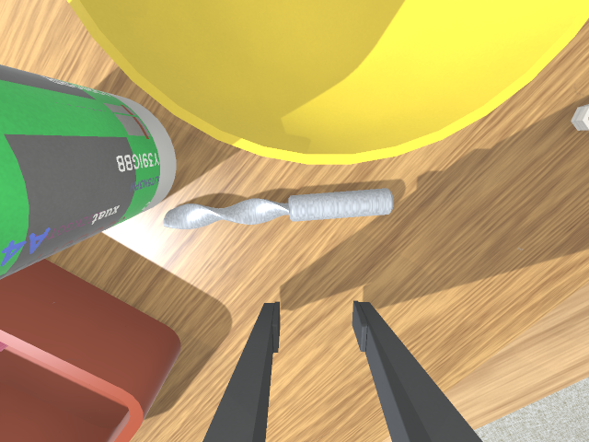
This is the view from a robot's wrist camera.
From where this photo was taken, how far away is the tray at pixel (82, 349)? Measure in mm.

Close to 109 millimetres.

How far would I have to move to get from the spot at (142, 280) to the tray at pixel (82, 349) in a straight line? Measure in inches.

1.4 inches or so.

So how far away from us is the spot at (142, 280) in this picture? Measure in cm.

13.5 centimetres, roughly.

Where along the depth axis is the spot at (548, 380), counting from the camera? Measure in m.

Approximately 0.154 metres.

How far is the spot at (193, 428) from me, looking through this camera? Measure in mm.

164 millimetres from the camera.

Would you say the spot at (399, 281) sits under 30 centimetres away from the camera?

Yes.

